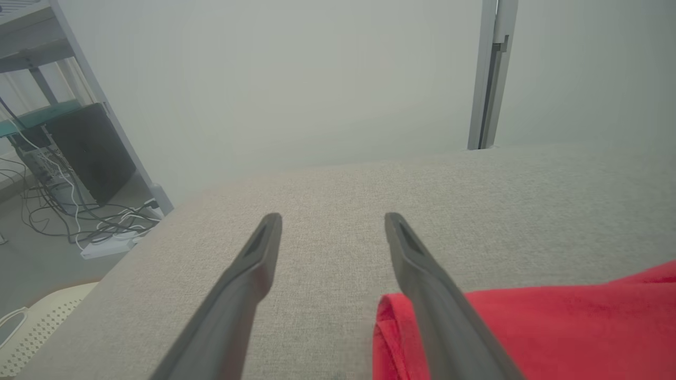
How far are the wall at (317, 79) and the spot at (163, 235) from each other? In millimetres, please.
roughly 460 mm
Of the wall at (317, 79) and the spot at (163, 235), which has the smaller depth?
the spot at (163, 235)
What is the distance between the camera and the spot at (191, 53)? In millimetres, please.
roughly 602 mm
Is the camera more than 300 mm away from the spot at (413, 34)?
yes
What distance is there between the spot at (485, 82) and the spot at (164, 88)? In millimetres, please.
roughly 771 mm
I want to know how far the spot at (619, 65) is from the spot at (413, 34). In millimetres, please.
roughly 485 mm
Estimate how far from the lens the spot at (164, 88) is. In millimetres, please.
roughly 648 mm
